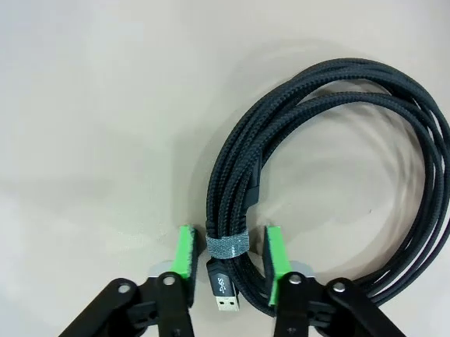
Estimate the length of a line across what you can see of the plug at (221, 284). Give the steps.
Real size ≈ 1.2 cm
Opposite edges: (211, 288), (232, 281)
Apparent size = sqrt((232 - 211)^2 + (288 - 281)^2) = 22 px
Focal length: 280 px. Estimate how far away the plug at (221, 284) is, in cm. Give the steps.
Distance = focal length * real size / apparent size = 280 * 1.2 / 22 = 15.3 cm
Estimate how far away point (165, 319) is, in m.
0.083
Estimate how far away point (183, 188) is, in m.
0.149
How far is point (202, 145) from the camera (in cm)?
14.2
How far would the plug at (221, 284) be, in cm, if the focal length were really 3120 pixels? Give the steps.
Distance = focal length * real size / apparent size = 3120 * 1.2 / 22 = 170.2 cm
